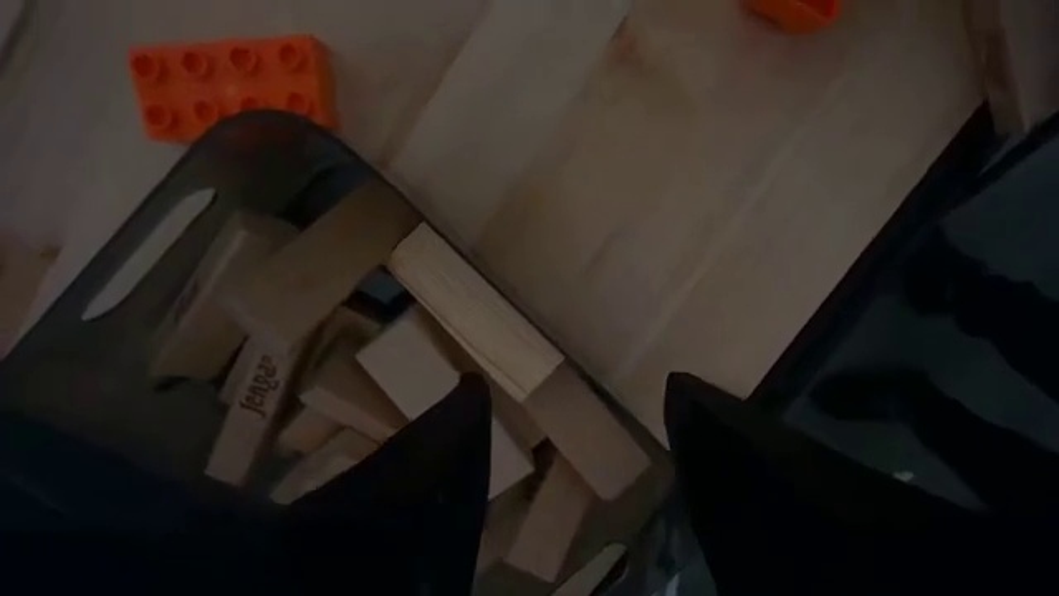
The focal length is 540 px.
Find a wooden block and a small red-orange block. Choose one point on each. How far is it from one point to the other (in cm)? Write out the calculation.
Wooden block: pixel (469, 307), depth ≈ 18.1 cm
Small red-orange block: pixel (204, 81), depth ≈ 19.0 cm
Gap across the image ≈ 12.6 cm
Depth gap = 19.0 - 18.1 = 0.9 cm
Total distance = √(gap across the image² + depth gap²) = √(12.6² + 0.9²) = 12.6 cm
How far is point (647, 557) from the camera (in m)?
0.269
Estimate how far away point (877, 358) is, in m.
0.260
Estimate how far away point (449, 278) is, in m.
0.183
